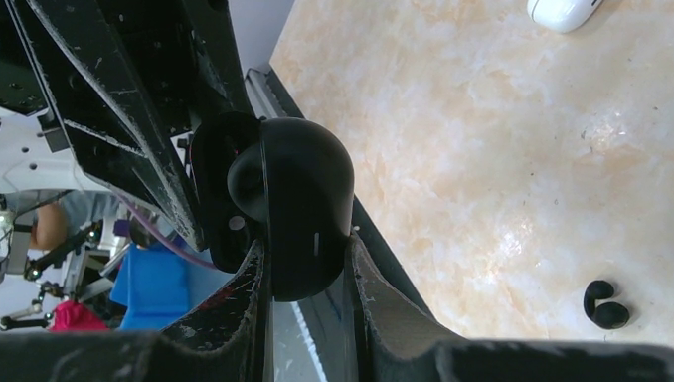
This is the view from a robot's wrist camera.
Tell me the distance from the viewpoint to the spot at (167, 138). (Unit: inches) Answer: approximately 5.4 inches
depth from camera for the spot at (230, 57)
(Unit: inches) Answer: approximately 6.1 inches
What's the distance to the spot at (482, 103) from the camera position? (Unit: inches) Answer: approximately 13.7 inches
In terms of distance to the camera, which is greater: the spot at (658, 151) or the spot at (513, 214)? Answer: the spot at (513, 214)
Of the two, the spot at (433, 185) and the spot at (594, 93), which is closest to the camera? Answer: the spot at (594, 93)
